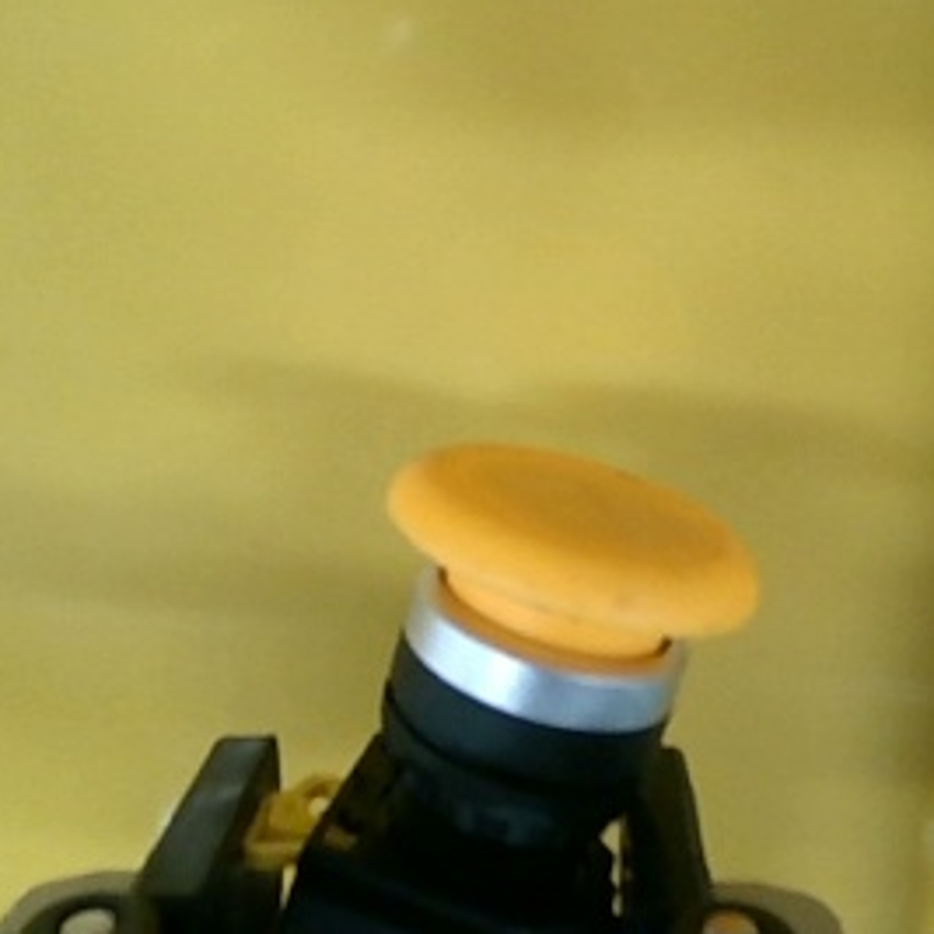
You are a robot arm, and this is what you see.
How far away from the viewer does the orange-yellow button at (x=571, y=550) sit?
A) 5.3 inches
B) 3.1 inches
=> A
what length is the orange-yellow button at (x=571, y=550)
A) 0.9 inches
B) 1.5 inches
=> B
